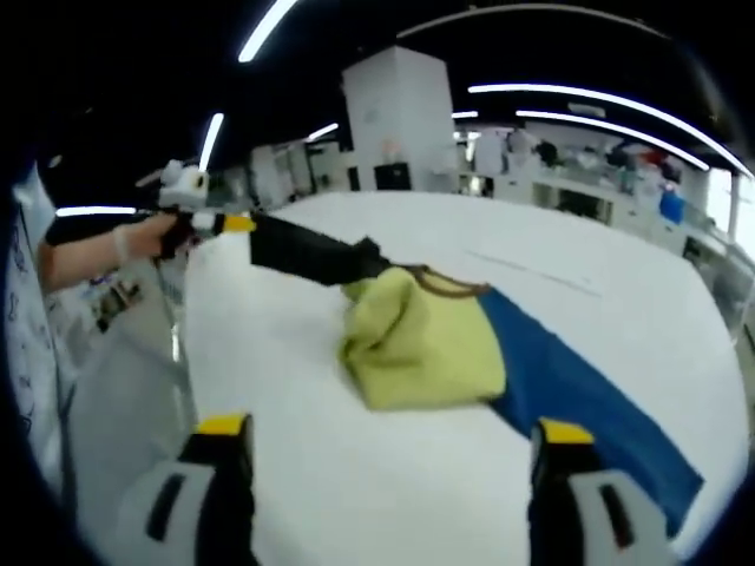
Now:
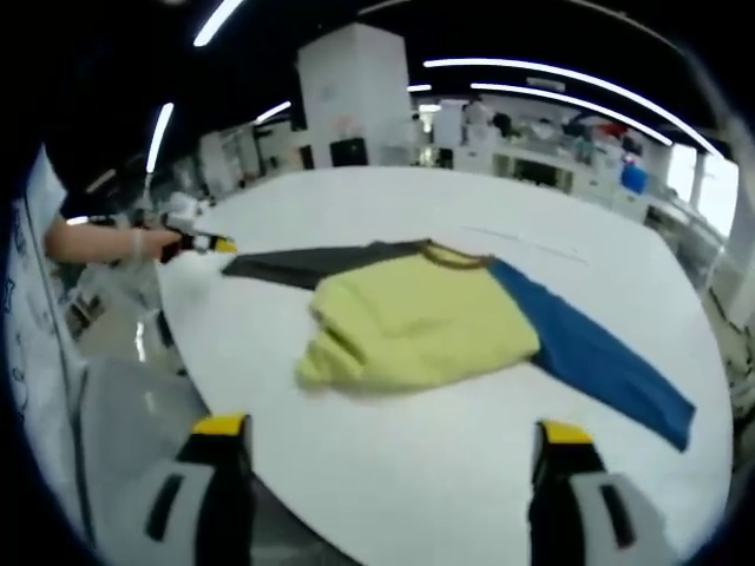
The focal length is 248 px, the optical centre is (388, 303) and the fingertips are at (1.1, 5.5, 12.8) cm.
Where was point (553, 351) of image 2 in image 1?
[524, 397]
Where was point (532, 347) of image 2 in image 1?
[504, 387]
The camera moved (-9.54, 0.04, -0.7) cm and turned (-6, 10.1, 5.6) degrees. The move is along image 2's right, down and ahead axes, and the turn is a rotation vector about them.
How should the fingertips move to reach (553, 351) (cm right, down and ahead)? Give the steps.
Match in image 1: (524, 397)
Lens distortion: too large to triangulate
Depth ≈ 24.6 cm
Right of the camera ≈ 19.9 cm
Down from the camera ≈ 5.8 cm
From the fingertips = (right, down, depth) − fingertips = (19.9, 5.8, 24.6) − (1.1, 5.5, 12.8) = (18.8, 0.3, 11.8) cm
Would the fingertips close on that exact spot? no
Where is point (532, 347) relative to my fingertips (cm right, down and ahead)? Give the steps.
Match in image 1: (504, 387)
Lens distortion: too large to triangulate
Depth ≈ 25.2 cm
Right of the camera ≈ 16.9 cm
Down from the camera ≈ 5.1 cm
From the fingertips = (right, down, depth) − fingertips = (16.9, 5.1, 25.2) − (1.1, 5.5, 12.8) = (15.8, -0.4, 12.4) cm
Would the fingertips close on that exact spot? no
